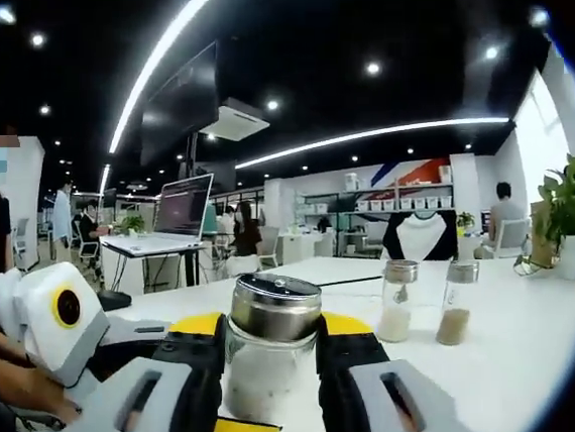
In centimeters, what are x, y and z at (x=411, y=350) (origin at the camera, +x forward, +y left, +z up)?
(22.0, -18.0, -18.8)

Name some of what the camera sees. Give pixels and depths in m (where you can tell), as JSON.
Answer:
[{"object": "white worktop", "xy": [515, 365]}, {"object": "seasoning bottle", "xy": [271, 348], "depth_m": 0.081}]

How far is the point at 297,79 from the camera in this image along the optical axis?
2.56 m

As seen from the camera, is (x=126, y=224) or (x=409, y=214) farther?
(x=126, y=224)

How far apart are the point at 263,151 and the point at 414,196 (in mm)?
3843

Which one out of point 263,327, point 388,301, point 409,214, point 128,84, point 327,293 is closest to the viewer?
point 263,327

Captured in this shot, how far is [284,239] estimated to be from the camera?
364.1 cm

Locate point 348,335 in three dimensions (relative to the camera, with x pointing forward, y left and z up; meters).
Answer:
(0.079, -0.027, -0.051)

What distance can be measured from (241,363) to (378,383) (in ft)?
0.22

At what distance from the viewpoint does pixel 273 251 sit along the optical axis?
2.53 m

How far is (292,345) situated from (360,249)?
4.99 meters

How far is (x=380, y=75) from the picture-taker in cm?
231.9

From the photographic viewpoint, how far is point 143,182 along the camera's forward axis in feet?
17.37

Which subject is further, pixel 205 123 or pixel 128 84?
pixel 128 84

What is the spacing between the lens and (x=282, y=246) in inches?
143.49

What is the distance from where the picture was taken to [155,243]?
23.82 inches

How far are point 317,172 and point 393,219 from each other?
16.442ft

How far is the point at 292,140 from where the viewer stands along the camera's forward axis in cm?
463.7
